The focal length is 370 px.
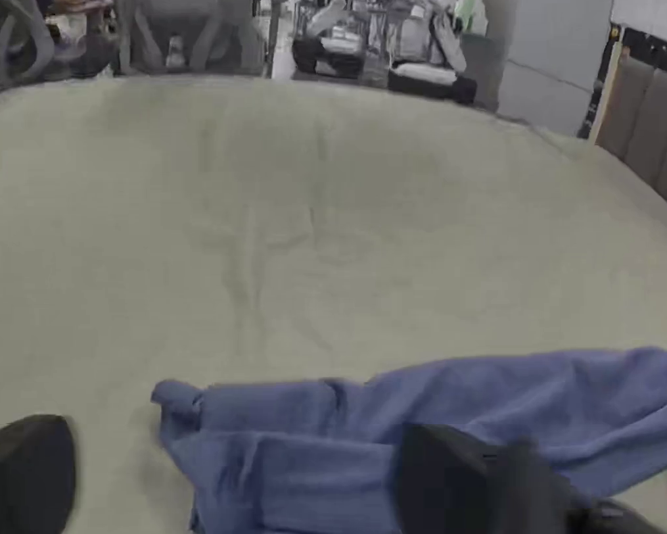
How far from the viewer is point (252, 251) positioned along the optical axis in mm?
352

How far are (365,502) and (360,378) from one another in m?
0.098

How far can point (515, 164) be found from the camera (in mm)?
727

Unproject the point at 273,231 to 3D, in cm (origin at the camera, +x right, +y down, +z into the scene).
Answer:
(-6.2, -3.7, 38.5)

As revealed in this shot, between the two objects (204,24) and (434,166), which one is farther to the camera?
(204,24)

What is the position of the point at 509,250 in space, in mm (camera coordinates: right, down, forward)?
(226, -19, 452)

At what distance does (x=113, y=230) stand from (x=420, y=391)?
1.058 feet

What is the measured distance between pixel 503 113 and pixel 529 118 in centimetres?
27.9

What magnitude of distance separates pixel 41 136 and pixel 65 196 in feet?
0.898

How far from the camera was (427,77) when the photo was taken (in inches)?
104.14

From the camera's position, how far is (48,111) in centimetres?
60.0

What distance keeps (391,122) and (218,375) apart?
2.253ft

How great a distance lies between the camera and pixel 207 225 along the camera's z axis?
1.222ft

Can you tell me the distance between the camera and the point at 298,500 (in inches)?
6.77

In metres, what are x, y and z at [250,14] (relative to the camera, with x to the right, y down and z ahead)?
(-0.200, -0.734, 0.906)

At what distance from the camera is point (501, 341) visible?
1.068 feet

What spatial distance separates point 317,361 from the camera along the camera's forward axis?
27.1 centimetres

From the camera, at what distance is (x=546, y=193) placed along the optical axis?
2.096 feet

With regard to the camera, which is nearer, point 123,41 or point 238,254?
point 238,254

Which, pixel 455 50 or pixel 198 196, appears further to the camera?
pixel 455 50

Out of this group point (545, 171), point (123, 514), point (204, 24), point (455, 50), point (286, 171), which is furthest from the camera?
point (455, 50)

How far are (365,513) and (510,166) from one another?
71.5cm

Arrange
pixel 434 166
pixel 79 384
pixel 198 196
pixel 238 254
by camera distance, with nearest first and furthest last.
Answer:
pixel 79 384 < pixel 238 254 < pixel 198 196 < pixel 434 166
